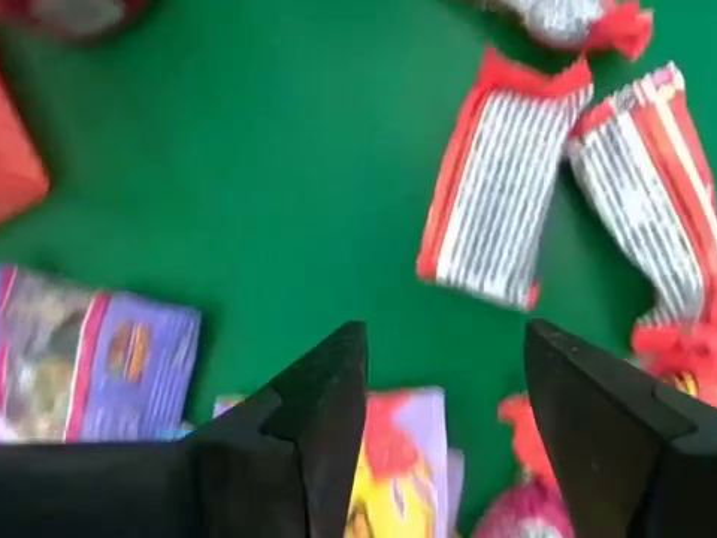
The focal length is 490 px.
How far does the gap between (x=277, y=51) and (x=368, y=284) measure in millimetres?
82

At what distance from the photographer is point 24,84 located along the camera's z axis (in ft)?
0.585

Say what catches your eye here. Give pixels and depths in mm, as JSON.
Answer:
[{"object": "crinkly red-and-white striped wrapped candy", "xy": [498, 171], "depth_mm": 135}]

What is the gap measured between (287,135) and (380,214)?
40mm

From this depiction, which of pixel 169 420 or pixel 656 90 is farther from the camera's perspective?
pixel 169 420

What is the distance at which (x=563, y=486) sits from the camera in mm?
85

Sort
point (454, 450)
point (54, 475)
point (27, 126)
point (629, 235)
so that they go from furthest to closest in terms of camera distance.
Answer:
point (27, 126), point (454, 450), point (629, 235), point (54, 475)

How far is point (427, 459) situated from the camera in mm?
149

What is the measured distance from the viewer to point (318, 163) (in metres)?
0.161

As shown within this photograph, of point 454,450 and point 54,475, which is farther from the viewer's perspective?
point 454,450

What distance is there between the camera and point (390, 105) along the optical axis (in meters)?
0.156

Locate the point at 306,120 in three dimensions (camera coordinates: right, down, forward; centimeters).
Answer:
(-1.7, -4.9, 16.1)

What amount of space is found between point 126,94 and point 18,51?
0.141ft

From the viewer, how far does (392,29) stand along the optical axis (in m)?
0.155

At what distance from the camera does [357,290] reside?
0.161 metres

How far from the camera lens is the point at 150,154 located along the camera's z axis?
0.171m

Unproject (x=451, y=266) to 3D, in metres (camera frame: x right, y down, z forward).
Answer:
(0.027, -0.001, 0.140)
